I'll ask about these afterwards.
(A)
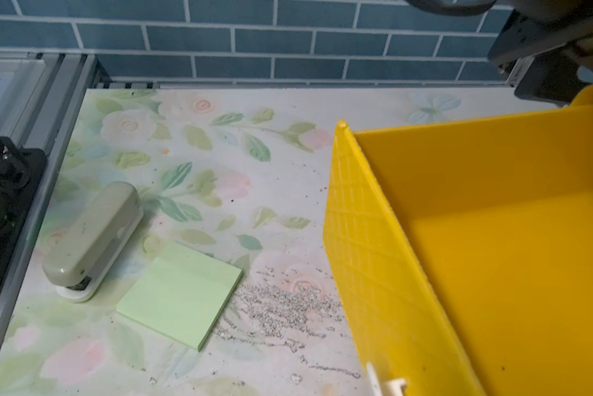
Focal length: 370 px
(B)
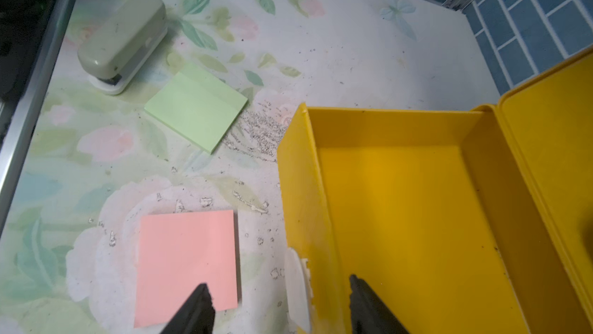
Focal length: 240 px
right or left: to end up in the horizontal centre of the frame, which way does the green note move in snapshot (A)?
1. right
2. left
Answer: 1.
